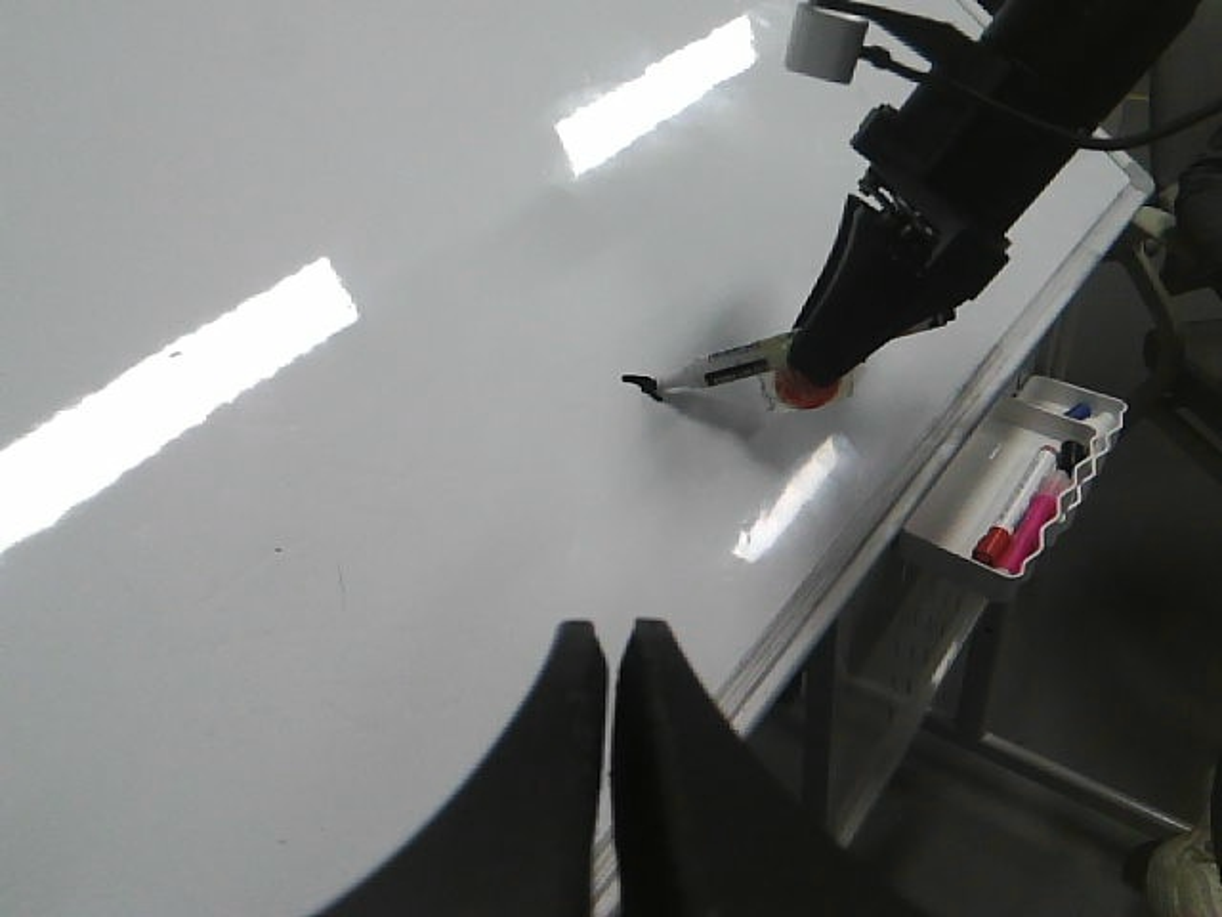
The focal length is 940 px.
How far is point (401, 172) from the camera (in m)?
0.42
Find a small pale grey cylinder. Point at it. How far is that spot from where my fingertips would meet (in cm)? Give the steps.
Where the fingertips would meet: pixel (608, 688), depth ≈ 11.6 cm
Small pale grey cylinder: pixel (829, 41), depth ≈ 33.2 cm
Ahead = object depth - fingertip depth = 33.2 - 11.6 = 21.6 cm
Right of the fingertips ≈ 7.7 cm
Down from the fingertips ≈ -16.6 cm
Straight-line distance = √(ahead² + right² + down²) = √(21.6² + 7.7² + (-16.6)²) = 28.3 cm
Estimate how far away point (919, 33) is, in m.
0.33
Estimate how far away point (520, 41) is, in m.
0.49
